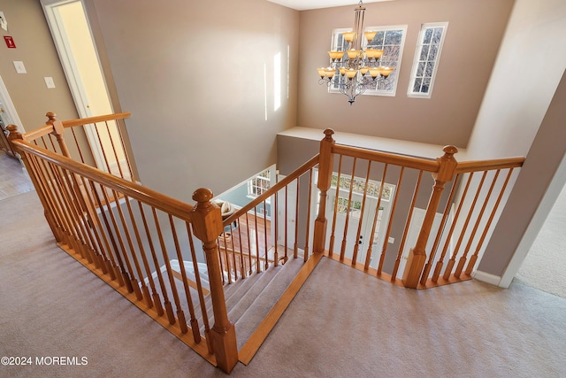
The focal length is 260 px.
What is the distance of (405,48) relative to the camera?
4.57 meters

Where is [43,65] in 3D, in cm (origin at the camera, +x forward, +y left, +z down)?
(309, 285, -146)

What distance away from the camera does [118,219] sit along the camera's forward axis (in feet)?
10.6

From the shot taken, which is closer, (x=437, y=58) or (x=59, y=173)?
(x=59, y=173)

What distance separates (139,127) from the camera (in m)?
3.08

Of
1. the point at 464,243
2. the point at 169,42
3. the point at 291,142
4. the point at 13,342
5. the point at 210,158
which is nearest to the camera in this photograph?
the point at 13,342

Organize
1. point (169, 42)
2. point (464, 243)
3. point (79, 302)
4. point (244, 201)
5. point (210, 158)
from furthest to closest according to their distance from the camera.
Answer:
point (244, 201)
point (210, 158)
point (169, 42)
point (464, 243)
point (79, 302)

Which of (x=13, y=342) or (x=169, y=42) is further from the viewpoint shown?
(x=169, y=42)

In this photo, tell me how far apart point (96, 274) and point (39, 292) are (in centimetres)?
35

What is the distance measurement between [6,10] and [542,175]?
5047 millimetres

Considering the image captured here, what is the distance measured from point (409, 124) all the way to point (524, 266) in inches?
134

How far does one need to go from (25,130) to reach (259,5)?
3.71 m

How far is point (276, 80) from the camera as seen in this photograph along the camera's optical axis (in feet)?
16.7

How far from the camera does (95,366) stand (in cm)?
141

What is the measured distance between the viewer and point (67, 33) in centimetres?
329

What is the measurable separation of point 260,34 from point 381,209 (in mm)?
3917

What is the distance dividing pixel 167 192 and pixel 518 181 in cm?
371

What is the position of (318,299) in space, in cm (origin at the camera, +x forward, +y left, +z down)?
(188, -26, 80)

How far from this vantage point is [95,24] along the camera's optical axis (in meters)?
2.51

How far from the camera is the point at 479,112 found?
410 cm

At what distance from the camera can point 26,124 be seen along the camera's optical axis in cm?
313

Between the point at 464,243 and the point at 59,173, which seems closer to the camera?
the point at 59,173

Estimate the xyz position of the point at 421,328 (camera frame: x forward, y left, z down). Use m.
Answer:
(1.67, -0.89, 0.90)
